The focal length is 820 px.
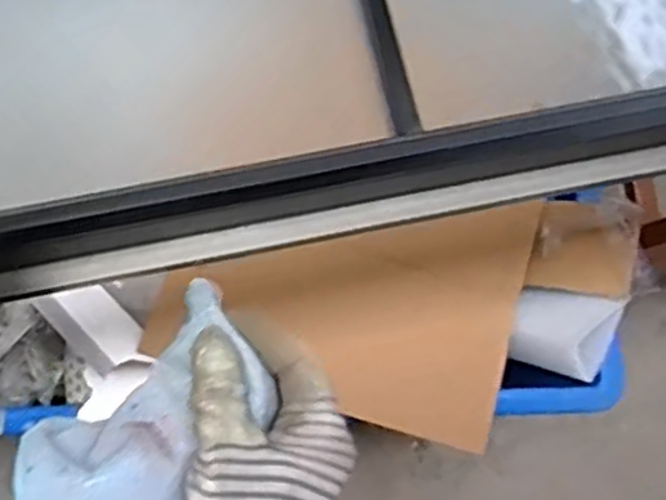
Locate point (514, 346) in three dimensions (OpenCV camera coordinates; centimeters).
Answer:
(17.6, 9.6, 86.8)

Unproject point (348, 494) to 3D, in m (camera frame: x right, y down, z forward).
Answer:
(0.019, 0.400, 1.374)

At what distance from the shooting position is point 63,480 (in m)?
0.330

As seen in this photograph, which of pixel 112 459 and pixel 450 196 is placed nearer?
pixel 112 459

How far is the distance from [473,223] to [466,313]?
89mm

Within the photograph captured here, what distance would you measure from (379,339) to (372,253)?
0.278 ft

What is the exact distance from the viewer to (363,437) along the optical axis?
54.61 inches

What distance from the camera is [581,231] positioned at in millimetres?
894

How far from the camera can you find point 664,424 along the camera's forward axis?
4.885ft

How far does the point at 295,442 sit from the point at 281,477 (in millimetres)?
18

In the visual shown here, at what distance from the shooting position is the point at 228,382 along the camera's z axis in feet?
1.168

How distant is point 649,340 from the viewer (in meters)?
1.525

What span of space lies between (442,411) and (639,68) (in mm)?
383

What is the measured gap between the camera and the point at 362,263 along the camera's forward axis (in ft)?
2.695

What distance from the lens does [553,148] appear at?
1.815ft

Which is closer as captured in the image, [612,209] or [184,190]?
[184,190]

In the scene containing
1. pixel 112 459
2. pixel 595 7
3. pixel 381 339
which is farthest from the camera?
pixel 381 339

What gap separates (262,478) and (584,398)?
0.605 meters

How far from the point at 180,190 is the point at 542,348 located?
473 mm

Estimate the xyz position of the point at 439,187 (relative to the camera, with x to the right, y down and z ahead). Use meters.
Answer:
(0.065, -0.040, 0.544)

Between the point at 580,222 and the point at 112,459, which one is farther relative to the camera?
the point at 580,222

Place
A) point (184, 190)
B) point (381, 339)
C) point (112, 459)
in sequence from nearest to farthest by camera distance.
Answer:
point (112, 459)
point (184, 190)
point (381, 339)

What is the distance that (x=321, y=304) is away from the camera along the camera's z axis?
81.0 centimetres
